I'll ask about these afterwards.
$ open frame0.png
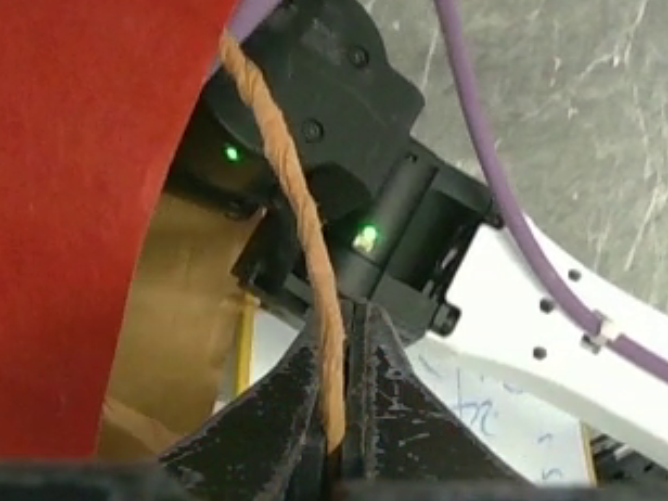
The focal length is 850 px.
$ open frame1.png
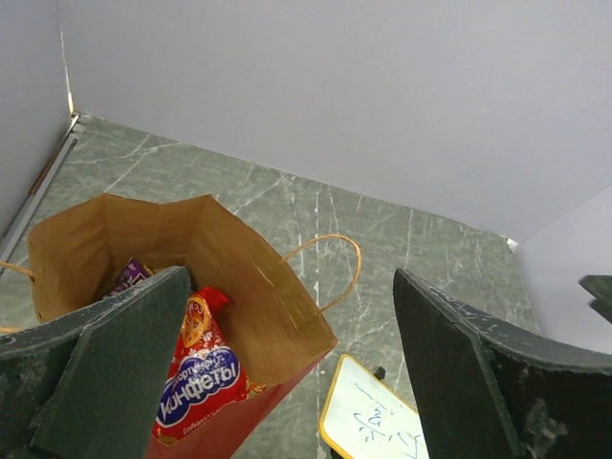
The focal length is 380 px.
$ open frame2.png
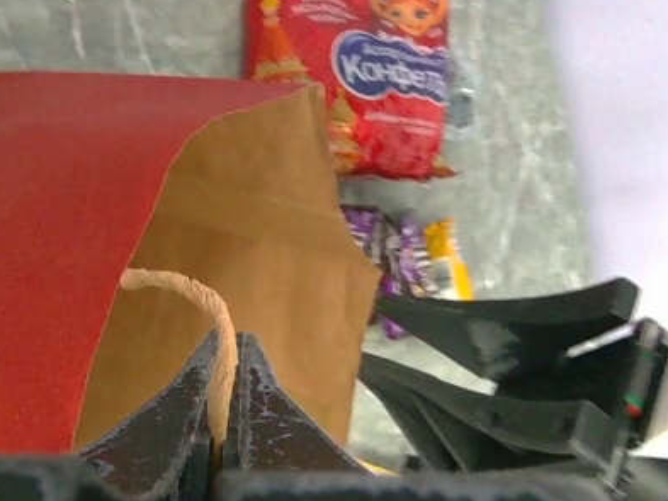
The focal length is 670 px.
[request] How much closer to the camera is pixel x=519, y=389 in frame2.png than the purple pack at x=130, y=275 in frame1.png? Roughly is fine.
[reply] 222 mm
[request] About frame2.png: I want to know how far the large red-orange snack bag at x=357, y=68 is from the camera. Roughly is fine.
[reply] approx. 556 mm
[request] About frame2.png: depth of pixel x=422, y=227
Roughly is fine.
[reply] approx. 677 mm
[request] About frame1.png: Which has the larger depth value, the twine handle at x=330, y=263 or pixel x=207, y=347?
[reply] the twine handle at x=330, y=263
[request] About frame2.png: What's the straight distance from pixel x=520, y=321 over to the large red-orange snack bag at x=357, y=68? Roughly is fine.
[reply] approx. 310 mm
